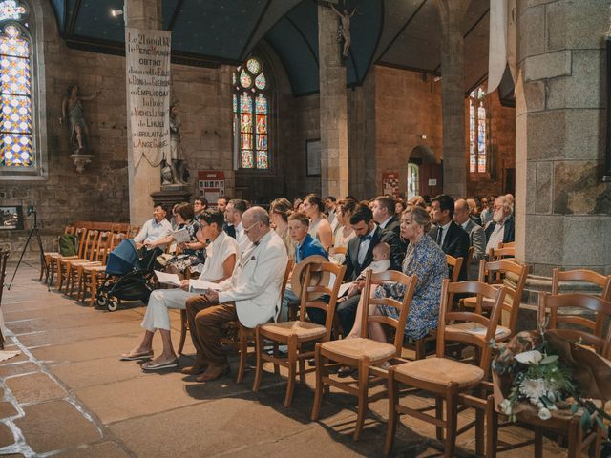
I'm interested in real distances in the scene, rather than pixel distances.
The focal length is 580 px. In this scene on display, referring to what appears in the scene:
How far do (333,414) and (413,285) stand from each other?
3.33ft

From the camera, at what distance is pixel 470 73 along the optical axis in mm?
21609

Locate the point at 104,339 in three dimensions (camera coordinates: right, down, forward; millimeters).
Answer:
(-2070, 1136, 6012)

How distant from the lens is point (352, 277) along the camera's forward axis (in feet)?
18.3

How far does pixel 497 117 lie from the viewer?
2484 centimetres

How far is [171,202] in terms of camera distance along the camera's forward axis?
10750 millimetres

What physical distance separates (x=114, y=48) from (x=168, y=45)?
6818 millimetres

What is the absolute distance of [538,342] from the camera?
2451mm

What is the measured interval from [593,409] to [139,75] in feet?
25.4

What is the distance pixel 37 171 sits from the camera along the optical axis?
14.2 metres

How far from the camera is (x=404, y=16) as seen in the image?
18062 millimetres

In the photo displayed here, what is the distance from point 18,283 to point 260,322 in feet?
22.5

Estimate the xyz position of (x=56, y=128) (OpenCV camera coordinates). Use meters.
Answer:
(-6.05, -2.45, 14.19)

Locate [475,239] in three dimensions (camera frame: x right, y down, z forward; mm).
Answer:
(2082, 134, 7129)

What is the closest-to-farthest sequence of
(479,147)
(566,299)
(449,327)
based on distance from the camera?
(566,299)
(449,327)
(479,147)

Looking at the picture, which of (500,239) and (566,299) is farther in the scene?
(500,239)

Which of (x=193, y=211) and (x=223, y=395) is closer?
(x=223, y=395)

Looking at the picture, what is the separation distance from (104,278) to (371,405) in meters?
5.29

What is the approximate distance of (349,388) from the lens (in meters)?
3.67

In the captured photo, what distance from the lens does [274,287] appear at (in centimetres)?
464

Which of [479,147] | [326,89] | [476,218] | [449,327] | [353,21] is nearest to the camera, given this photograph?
[449,327]

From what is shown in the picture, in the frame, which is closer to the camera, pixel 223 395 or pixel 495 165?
pixel 223 395

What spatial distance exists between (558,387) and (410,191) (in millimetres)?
19578
